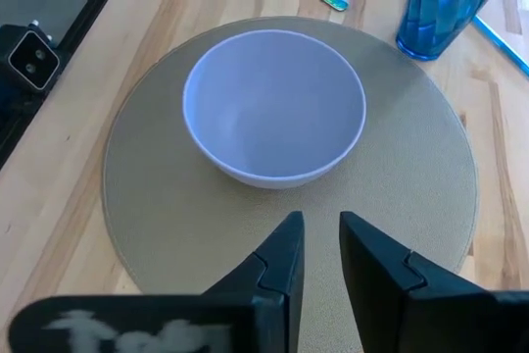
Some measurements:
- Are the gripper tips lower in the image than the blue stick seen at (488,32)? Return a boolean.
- True.
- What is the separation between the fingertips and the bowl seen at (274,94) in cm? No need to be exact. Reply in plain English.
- Straight-line range from the fingertips to the bowl seen at (274,94): 24 centimetres.
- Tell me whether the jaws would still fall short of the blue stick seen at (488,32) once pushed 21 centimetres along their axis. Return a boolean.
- True
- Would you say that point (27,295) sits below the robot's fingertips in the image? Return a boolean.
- True.
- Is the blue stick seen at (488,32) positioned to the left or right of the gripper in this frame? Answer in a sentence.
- Aligning the TCP with the blue stick seen at (488,32) requires a shift to the right.
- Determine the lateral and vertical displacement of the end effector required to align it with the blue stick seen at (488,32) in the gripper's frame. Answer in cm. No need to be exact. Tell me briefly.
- It's 24 centimetres to the right and 8 centimetres up.
